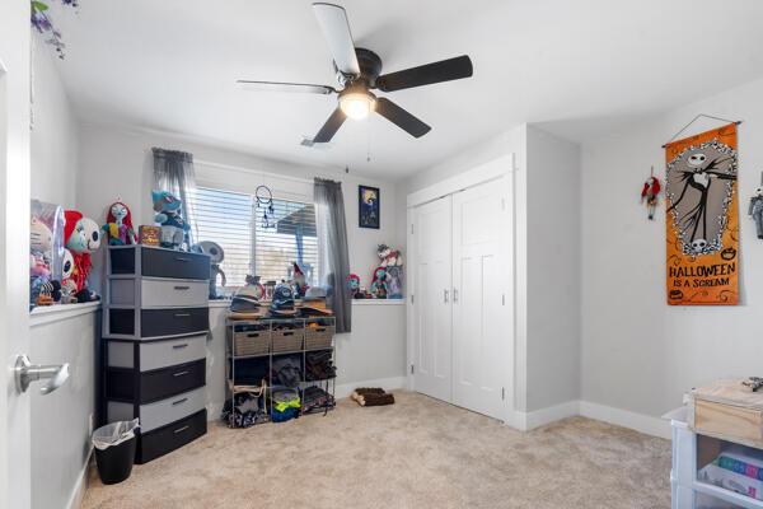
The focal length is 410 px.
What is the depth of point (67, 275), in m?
2.141
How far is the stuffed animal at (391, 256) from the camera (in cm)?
441.0
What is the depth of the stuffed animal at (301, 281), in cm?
380.3
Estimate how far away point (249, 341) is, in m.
3.260
